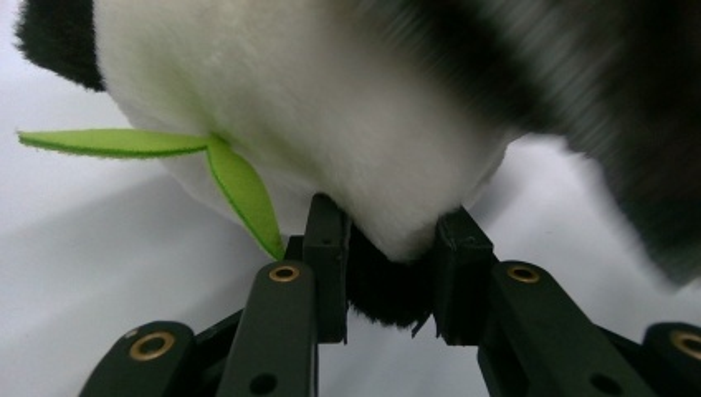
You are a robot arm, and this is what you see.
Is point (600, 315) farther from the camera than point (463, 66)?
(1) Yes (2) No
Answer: 1
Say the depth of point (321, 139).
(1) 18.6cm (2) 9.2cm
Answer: 2
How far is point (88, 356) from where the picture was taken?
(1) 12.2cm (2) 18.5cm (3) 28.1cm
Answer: 1
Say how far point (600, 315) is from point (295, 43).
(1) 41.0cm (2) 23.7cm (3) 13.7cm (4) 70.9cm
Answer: 2
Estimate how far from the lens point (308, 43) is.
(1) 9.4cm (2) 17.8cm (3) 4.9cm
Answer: 1
